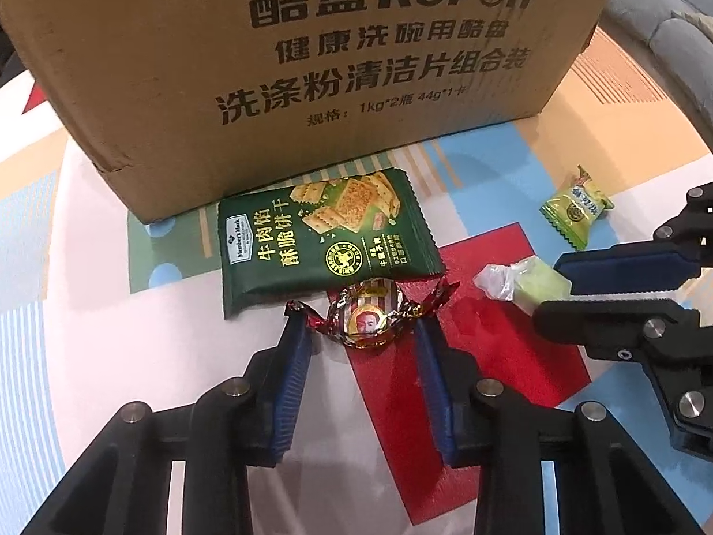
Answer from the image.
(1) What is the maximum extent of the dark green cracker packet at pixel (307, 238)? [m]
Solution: Approximately 0.084 m
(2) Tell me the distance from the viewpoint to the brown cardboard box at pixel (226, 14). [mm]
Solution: Approximately 76 mm
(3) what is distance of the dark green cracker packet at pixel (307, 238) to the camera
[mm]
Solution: Approximately 136 mm
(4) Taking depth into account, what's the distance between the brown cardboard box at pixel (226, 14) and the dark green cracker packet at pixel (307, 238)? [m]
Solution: Approximately 0.086 m
